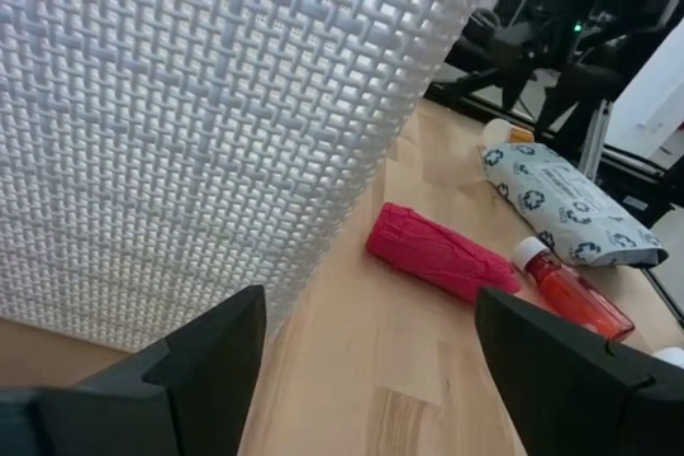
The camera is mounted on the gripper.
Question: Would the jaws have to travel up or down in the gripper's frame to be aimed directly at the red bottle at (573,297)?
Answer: down

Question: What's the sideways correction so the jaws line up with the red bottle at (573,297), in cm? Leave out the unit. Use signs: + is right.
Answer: +19.2

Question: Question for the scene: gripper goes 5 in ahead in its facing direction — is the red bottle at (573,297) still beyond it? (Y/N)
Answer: Y

